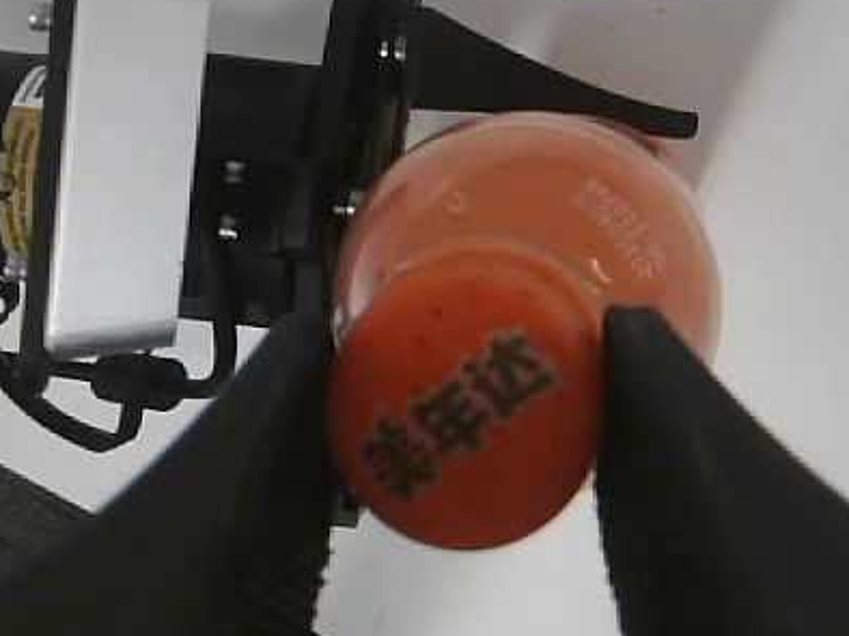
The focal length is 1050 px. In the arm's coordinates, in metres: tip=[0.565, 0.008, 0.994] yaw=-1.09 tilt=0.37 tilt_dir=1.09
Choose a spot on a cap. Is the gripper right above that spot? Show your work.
Cap: pixel (466, 425)
Going straight down, the gripper lands at: (471, 390)
Offset right in the image ≈ 0.002 m
Offset up in the image ≈ 0.000 m
Image right, in the arm's axes = (cos(yaw), sin(yaw)) = (cos(-1.09), sin(-1.09)) = (0.462, -0.887)
Image up, in the arm's axes = (-sin(yaw), cos(yaw)) = (0.887, 0.462)
Move = offset right × image right + offset up × image up = 0.002 × (0.462, -0.887) + 0.000 × (0.887, 0.462) = (0.001, -0.002) m
Target = tip + move = (0.565, 0.008) + (0.001, -0.002) = (0.566, 0.006) m
Length of the move = √(0.001² + (-0.002)²) = 0.002 m
Lined up (within 0.02 m)? 0.002 < 0.02, so yes
